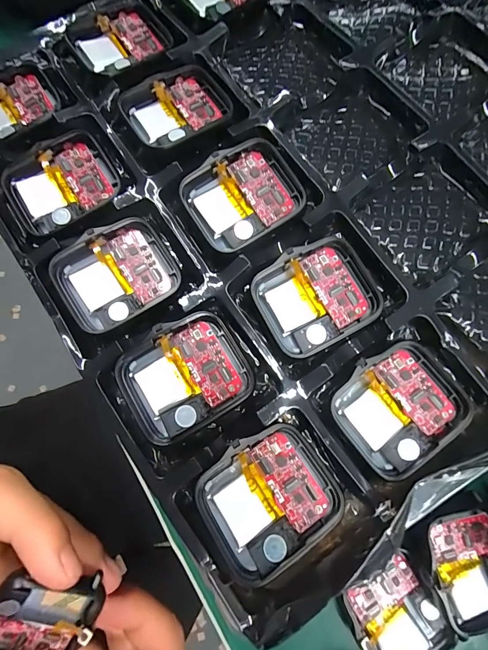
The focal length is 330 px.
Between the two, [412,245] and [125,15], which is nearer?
[412,245]

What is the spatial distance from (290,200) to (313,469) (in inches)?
3.96

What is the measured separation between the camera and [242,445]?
4.54 inches

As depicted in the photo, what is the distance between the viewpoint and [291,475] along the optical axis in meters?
0.114

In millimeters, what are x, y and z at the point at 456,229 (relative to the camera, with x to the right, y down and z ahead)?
(86, -39, 134)

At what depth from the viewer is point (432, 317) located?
0.121m

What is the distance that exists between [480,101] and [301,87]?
81 millimetres

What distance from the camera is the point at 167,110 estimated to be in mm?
145

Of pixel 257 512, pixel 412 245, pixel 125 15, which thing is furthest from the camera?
pixel 125 15

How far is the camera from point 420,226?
0.134 metres

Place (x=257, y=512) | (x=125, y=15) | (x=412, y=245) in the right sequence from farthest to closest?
1. (x=125, y=15)
2. (x=412, y=245)
3. (x=257, y=512)

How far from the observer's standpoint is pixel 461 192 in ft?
0.455

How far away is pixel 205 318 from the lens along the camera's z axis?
0.123 meters

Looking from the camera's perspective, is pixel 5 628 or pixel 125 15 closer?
pixel 5 628

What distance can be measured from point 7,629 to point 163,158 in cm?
18.8

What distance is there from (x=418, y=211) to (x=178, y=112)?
0.360 ft

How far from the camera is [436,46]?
0.530ft

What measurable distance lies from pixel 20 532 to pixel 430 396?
0.493 ft

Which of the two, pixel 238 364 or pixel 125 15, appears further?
pixel 125 15

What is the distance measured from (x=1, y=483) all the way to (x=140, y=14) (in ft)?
0.682

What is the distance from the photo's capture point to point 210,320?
0.403 ft

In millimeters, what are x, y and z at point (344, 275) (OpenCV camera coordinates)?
(38, -19, 127)

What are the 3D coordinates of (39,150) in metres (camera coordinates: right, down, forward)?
(-0.084, -0.072, 0.137)
